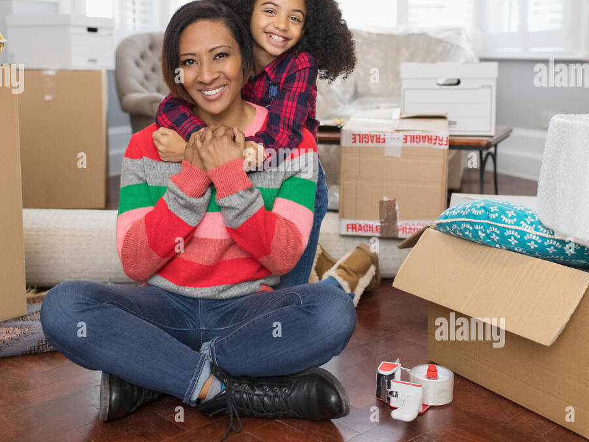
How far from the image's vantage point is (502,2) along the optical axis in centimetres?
464

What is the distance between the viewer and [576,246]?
4.92 feet

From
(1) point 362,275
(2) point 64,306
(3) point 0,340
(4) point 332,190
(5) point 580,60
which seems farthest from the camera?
(5) point 580,60

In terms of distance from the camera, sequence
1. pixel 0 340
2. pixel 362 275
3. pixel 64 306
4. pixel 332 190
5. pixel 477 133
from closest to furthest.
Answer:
pixel 64 306, pixel 0 340, pixel 362 275, pixel 477 133, pixel 332 190

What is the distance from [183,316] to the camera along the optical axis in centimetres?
154

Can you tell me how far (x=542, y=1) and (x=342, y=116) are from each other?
160 cm

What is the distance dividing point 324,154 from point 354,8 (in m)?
1.60

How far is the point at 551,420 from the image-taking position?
5.00ft

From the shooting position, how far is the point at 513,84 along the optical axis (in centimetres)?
468

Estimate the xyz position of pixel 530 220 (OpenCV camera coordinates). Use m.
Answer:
(0.48, 0.00, 1.53)

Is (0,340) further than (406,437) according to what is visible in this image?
Yes

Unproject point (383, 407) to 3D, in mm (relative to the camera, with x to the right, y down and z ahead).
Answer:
(189, 397, 1607)

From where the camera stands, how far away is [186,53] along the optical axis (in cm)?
148

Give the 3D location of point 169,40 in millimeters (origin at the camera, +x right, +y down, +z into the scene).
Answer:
(-255, -367, 1492)

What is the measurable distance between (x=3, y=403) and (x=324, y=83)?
2.79 meters

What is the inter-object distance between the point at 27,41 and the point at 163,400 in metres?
2.03

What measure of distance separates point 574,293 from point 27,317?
4.59ft

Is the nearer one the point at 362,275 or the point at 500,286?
the point at 500,286

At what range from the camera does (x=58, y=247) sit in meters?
2.33

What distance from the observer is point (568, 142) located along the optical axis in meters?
1.35

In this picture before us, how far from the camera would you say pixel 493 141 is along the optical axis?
107 inches

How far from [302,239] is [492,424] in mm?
535

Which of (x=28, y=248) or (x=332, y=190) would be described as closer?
(x=28, y=248)
